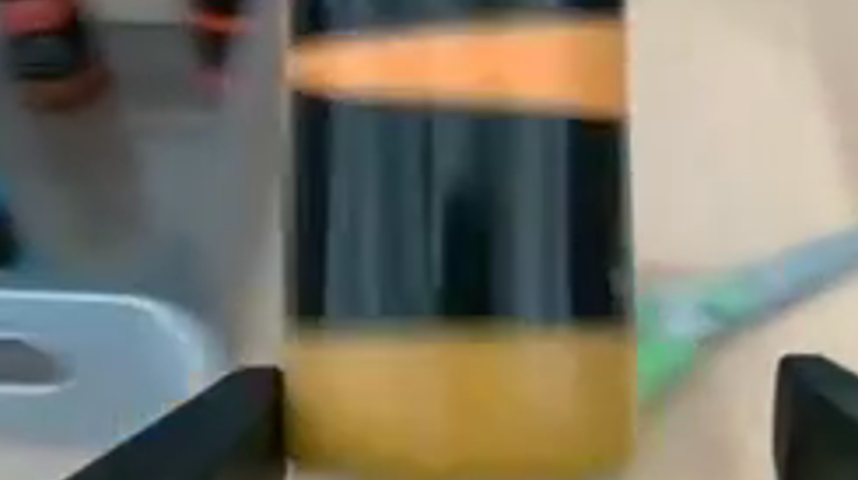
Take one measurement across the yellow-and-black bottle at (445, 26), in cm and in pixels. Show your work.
True size ≈ 3.1 cm
Edges: (288, 26), (621, 26)
Apparent size = 621 − 288 = 333 px
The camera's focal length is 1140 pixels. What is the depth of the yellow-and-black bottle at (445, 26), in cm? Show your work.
Depth = focal length × true size / apparent size = 1140 × 3.1 / 333 = 10.6 cm
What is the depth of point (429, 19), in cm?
10.0
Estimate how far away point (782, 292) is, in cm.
31.1
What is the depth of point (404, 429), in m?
0.097
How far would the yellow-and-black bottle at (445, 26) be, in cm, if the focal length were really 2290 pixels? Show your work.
Depth = focal length × true size / apparent size = 2290 × 3.1 / 333 = 21.3 cm
